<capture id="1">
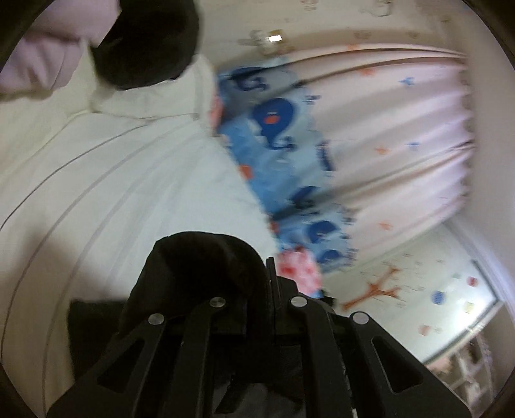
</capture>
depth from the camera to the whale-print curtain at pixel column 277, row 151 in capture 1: 891 millimeters.
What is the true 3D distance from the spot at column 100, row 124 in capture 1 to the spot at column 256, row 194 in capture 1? Somewhere around 822 millimeters.
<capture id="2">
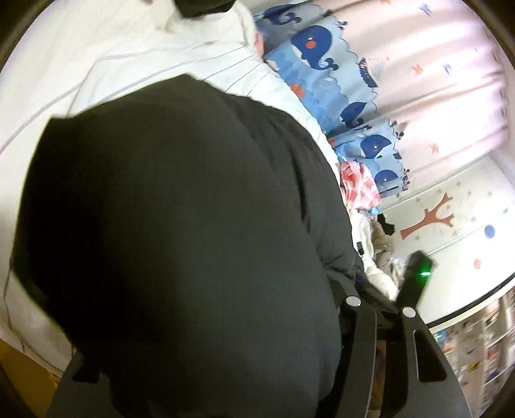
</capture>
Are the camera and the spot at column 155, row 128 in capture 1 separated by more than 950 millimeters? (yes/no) no
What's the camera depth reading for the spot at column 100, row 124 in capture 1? Roughly 252 millimeters from the viewpoint.
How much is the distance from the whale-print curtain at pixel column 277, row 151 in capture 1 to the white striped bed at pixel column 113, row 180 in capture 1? Around 746 millimeters, point to point.
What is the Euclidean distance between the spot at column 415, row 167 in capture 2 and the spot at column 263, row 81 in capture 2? 1362 millimeters
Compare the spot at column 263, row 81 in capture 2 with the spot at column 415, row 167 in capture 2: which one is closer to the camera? The closer one is the spot at column 263, row 81 in capture 2.
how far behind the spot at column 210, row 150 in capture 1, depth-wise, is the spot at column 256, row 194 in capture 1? by 312 millimeters
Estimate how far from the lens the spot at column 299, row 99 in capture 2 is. I'd say 916 millimeters.
